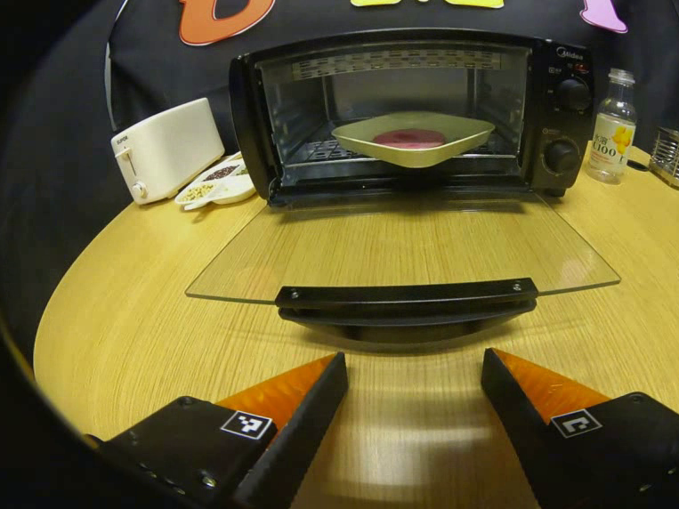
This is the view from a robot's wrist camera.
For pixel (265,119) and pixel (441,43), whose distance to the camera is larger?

Pixel (265,119), by depth.

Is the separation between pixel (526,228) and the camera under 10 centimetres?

Nope.

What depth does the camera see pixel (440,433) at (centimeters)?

I'd say 11.0 centimetres.

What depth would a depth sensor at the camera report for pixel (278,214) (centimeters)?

Looks like 31.2 centimetres.

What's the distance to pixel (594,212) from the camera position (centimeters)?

The camera is 20.6 centimetres from pixel (594,212).

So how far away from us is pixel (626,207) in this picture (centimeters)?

Roughly 19.6 centimetres from the viewpoint.

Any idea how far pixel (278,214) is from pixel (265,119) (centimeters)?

It comes to 11.7 centimetres.

